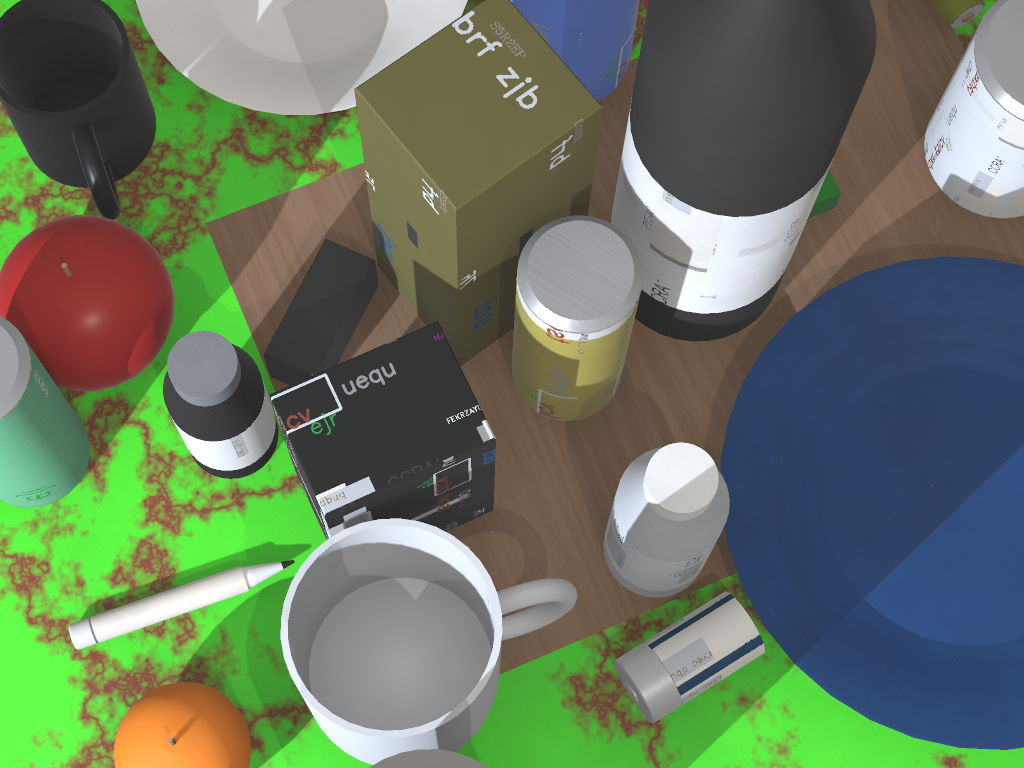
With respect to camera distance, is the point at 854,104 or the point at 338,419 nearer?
the point at 854,104

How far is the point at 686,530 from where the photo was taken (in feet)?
2.600

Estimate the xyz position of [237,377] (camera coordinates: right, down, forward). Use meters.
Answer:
(-0.118, -0.003, 0.811)

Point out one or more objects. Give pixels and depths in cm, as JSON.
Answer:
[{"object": "can", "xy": [574, 315], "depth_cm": 78.7}, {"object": "bottle", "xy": [665, 519], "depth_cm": 78.8}]

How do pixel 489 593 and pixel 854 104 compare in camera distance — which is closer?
pixel 854 104

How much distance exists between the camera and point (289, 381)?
2.979ft

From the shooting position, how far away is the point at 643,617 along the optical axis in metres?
0.884

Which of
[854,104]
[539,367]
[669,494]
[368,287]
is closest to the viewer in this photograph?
[854,104]

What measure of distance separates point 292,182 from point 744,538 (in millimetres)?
287

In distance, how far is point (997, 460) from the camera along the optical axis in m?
0.906

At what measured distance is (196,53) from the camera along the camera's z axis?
95.4 cm

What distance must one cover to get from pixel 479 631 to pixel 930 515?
0.724 ft

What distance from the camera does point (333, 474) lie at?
2.550ft

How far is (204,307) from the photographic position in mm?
928

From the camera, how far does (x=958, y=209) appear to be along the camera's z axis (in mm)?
951

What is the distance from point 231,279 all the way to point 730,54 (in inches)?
13.22

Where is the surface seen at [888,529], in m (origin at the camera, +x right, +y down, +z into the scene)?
(0.178, 0.069, 0.895)

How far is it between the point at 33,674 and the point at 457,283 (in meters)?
0.271
